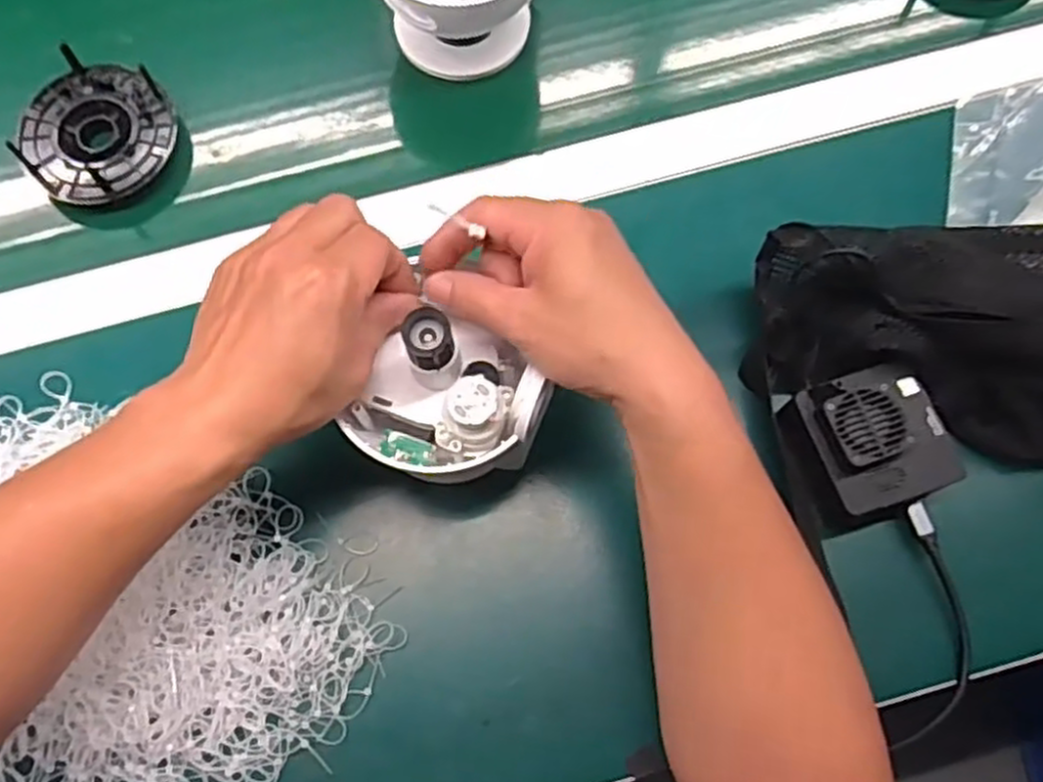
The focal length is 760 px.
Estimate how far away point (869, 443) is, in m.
0.413
